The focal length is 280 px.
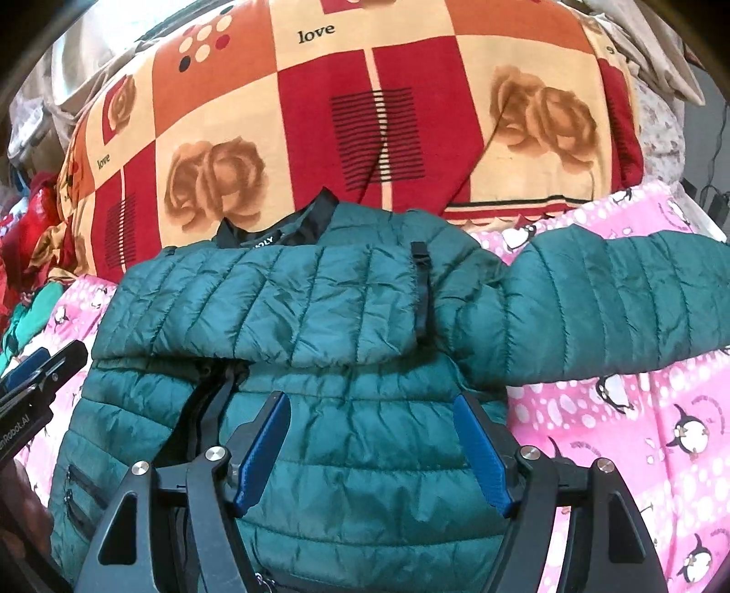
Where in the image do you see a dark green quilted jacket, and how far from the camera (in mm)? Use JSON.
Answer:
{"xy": [320, 310], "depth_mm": 233}

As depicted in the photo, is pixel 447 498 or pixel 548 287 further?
pixel 548 287

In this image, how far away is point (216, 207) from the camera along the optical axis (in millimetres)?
349

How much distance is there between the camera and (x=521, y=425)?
0.18 metres

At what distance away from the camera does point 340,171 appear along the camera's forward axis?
1.052 feet

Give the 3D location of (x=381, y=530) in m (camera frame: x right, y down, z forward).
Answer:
(0.008, 0.114, 0.124)

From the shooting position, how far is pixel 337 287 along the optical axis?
246mm

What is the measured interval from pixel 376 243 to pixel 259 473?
25.6cm

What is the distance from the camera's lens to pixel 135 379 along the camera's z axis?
20.5 cm

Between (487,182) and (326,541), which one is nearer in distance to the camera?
(326,541)

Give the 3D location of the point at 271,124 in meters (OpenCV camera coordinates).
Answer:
(-0.133, -0.273, 0.300)

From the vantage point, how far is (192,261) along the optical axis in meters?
0.29

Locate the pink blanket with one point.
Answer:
(639,434)

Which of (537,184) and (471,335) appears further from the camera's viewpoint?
(537,184)

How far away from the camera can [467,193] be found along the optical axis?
315 millimetres

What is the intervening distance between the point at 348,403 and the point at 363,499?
69 millimetres

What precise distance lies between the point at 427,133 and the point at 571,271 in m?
0.24

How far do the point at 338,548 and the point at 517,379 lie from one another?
0.497 ft

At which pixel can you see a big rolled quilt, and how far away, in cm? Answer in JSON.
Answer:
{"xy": [365, 119], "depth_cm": 29.2}

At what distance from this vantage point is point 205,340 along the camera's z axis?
0.20 meters
